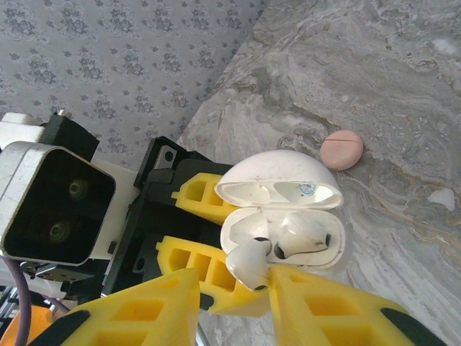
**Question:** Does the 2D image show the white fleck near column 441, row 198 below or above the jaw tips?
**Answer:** Above

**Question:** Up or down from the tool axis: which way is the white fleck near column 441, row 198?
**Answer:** Down

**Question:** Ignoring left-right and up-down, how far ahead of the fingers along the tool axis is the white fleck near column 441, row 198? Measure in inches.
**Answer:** Approximately 5.8 inches

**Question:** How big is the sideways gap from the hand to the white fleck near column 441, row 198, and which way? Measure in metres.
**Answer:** Right: 0.188 metres

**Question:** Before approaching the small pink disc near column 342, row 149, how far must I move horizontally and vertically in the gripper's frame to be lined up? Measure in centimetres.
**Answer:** Right: 12.7 centimetres; down: 4.0 centimetres

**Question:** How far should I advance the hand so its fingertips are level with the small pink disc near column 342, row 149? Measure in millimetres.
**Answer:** Approximately 232 millimetres

